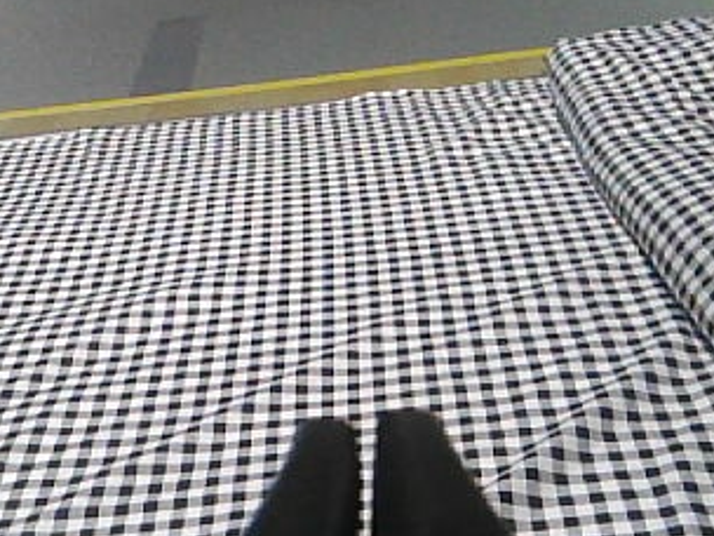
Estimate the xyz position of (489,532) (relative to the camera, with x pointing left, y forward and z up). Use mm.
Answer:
(-10, 91, -20)

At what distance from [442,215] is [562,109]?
0.255 metres

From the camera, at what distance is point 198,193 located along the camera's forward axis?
1.290 metres

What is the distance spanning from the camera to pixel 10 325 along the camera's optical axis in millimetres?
1075

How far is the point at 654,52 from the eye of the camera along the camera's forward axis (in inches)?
51.72

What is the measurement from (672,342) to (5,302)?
0.614m

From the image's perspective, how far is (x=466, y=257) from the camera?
42.69 inches

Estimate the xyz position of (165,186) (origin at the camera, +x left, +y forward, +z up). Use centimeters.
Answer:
(21.8, 132.2, 9.2)

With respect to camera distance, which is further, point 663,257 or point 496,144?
point 496,144

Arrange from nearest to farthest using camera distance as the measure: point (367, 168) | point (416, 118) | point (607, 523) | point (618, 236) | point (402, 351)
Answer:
point (607, 523) < point (402, 351) < point (618, 236) < point (367, 168) < point (416, 118)

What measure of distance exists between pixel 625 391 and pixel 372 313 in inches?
9.60

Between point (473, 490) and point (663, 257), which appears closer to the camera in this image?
point (473, 490)

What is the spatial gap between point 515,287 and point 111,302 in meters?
0.375

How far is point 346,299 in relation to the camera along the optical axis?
1.046m

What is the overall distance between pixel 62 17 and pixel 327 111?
2.737 meters

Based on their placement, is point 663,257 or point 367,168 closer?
point 663,257

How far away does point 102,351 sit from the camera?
1014 millimetres

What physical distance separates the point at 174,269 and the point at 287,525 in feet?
3.465

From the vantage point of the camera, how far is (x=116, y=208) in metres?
1.283

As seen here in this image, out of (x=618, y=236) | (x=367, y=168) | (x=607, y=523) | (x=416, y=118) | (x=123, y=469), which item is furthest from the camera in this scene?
(x=416, y=118)

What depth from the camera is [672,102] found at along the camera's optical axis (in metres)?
1.207

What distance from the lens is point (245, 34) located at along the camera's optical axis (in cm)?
352.2

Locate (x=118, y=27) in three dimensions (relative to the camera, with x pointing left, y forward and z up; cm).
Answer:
(77.2, 374.3, 78.1)
